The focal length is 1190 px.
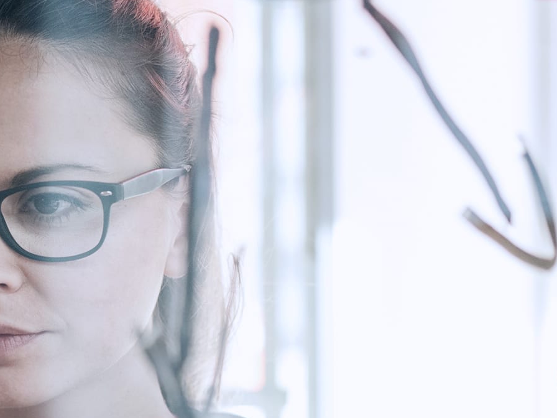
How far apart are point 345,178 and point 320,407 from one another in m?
0.17

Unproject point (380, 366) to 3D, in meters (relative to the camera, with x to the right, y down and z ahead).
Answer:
(0.07, 0.12, 0.91)

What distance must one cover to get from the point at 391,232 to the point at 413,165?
0.17 ft

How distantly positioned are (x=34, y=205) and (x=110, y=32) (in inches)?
5.1

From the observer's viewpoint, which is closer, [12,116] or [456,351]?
[12,116]

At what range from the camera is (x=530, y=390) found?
0.96 metres

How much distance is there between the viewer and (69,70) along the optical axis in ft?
2.58

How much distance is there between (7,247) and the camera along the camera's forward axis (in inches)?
30.0

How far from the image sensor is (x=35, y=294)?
78cm

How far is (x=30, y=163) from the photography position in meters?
0.77

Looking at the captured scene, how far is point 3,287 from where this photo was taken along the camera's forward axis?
2.51ft

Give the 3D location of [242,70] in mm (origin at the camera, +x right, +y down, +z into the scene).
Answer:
(-28, -97, 851)

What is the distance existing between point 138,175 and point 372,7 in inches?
8.5

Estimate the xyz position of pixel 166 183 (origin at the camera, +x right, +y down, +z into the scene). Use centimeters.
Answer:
(-8, -2, 82)

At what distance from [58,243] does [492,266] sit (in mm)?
343

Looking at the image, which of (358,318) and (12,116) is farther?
(358,318)

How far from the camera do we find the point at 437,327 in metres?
0.94

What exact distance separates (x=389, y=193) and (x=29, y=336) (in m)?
0.29

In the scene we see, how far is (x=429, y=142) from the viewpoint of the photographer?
36.2 inches

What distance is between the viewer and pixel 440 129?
3.02 ft
